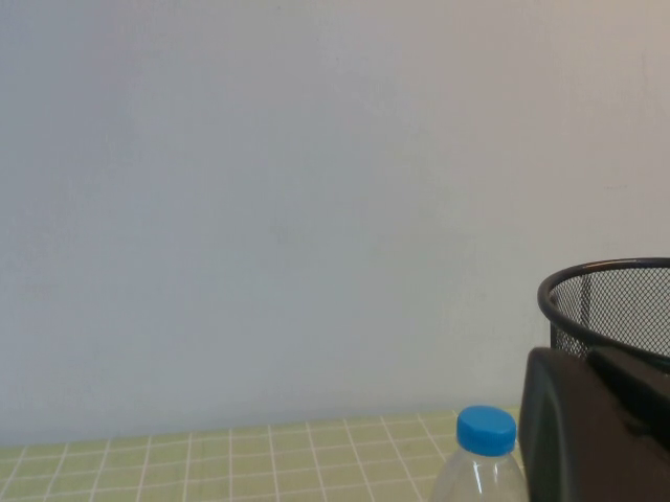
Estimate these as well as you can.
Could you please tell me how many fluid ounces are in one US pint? 16 US fluid ounces
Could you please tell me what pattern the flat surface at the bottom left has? A grid of pale lines
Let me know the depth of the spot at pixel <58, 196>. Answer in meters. Approximately 0.701 meters.
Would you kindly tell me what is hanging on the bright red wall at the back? Nothing; the wall is pale and bare, not red.
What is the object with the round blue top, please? A bottle
